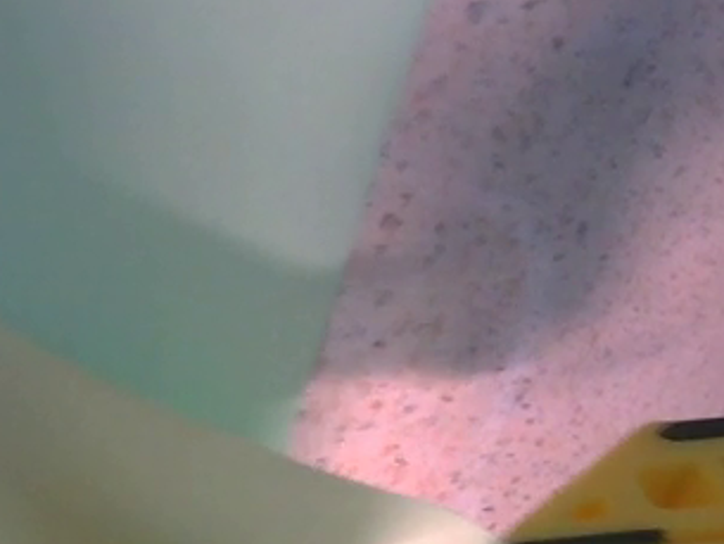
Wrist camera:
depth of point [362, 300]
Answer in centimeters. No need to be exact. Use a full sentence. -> Looking through the camera, point [362, 300] is about 14 cm away.
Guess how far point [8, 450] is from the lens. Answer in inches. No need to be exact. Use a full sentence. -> From where the picture was taken, point [8, 450] is about 3 in away.
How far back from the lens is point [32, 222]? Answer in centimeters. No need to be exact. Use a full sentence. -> Point [32, 222] is at a depth of 9 cm.
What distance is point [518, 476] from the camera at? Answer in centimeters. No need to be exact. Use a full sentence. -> In camera coordinates, point [518, 476] has a depth of 22 cm.
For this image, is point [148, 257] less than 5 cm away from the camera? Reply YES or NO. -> NO.
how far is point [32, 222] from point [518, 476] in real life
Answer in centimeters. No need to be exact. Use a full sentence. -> Point [32, 222] lies at a distance from point [518, 476] of about 16 cm.
